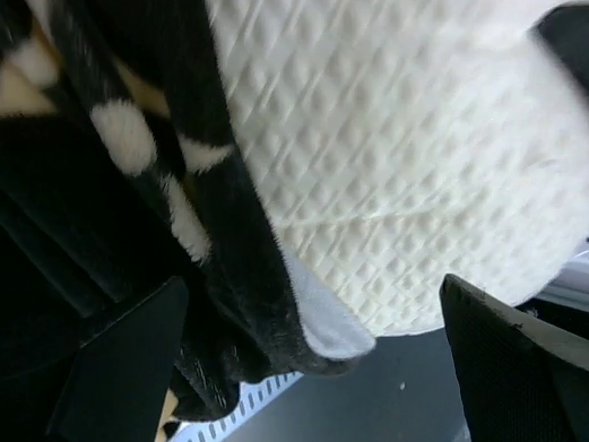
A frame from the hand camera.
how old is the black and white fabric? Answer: can't tell from the photo
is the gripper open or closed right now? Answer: it's open, with its fingers spread apart.
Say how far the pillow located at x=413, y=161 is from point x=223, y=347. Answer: About 12.7 centimeters
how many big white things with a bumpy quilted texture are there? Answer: there's just one.
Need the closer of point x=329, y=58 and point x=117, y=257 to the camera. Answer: Point x=329, y=58
